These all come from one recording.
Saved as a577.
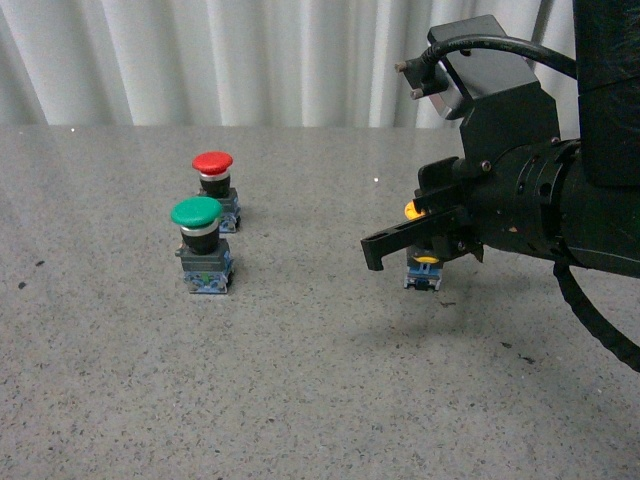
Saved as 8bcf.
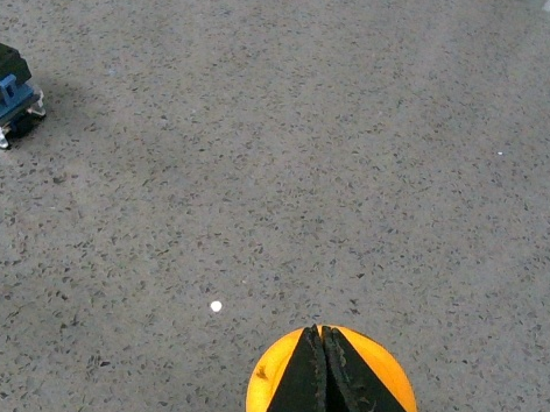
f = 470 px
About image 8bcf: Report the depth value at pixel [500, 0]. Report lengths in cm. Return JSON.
{"result_cm": 37.3}
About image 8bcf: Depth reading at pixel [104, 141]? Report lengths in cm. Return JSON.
{"result_cm": 23.6}
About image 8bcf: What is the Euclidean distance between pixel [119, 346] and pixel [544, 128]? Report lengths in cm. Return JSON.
{"result_cm": 27.0}
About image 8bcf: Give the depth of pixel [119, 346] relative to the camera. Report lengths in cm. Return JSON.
{"result_cm": 17.5}
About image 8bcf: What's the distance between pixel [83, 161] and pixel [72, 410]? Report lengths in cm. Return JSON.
{"result_cm": 11.8}
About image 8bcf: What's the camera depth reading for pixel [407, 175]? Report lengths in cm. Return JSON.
{"result_cm": 24.8}
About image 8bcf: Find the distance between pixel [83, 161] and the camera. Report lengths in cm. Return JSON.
{"result_cm": 22.6}
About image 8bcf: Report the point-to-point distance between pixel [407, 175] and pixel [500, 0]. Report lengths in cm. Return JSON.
{"result_cm": 21.7}
